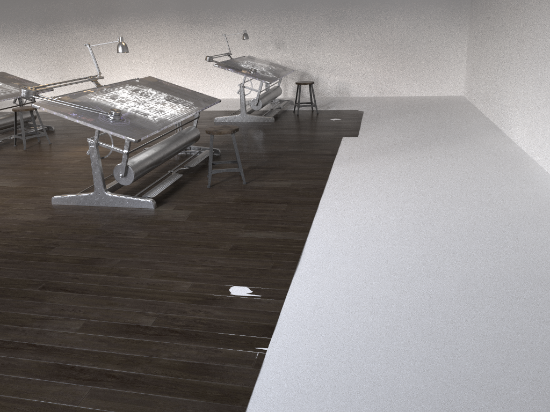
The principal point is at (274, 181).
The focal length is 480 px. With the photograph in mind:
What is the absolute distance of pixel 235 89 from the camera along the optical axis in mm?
10078

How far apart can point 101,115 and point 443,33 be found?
7.11 m

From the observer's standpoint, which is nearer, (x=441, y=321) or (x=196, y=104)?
(x=441, y=321)

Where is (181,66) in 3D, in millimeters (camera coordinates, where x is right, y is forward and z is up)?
(-1992, 10169, 2448)

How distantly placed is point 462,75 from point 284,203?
6.55 m

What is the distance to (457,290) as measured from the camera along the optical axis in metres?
2.59

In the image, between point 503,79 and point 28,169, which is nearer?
point 28,169

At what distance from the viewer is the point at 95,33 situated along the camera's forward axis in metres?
10.3

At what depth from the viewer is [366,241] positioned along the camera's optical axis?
3.21 meters

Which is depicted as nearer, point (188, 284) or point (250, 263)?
point (188, 284)

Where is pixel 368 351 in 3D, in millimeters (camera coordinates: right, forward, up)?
(419, 2140, -765)

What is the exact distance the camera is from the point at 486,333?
2.22 meters

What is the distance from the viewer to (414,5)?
8847mm

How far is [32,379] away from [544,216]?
3.40 meters

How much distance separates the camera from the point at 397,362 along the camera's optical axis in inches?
81.0

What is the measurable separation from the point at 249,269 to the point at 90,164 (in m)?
3.25

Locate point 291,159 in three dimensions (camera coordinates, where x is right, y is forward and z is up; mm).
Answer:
(188, 5288, 246)

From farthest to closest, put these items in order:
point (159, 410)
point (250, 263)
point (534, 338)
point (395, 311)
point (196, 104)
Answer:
point (196, 104)
point (250, 263)
point (395, 311)
point (534, 338)
point (159, 410)

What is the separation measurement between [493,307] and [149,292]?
184 cm

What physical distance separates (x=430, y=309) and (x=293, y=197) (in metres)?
1.87

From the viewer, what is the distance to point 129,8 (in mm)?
10014

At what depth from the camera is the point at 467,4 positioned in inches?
341

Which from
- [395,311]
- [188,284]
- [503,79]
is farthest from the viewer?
[503,79]
